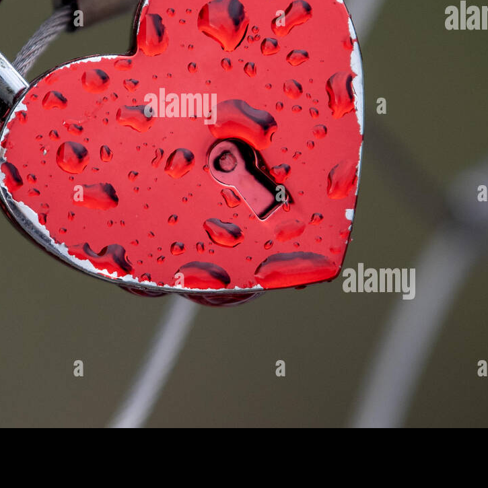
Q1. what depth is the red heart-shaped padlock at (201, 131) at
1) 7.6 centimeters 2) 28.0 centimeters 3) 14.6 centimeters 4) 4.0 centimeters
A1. 3

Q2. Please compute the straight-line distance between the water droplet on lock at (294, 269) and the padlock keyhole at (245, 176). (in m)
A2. 0.013 meters.

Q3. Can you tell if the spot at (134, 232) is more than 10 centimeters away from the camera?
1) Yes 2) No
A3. 1

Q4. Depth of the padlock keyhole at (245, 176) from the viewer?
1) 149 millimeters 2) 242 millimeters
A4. 1

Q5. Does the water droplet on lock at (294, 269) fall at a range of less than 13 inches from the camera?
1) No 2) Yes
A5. 2

